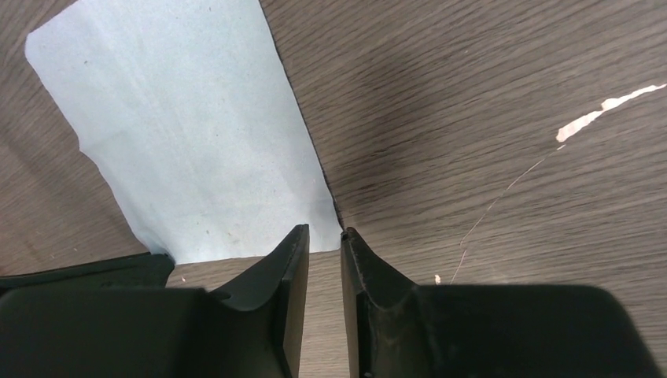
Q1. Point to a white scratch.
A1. (606, 105)

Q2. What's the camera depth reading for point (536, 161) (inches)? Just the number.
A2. 4.7

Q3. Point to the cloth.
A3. (189, 142)

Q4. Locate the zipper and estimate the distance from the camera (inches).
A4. no zipper in this image

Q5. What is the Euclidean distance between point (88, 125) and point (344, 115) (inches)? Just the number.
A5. 5.7

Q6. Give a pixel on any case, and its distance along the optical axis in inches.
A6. no case in view

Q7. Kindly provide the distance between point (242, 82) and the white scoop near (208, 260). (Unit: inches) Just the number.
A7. not visible

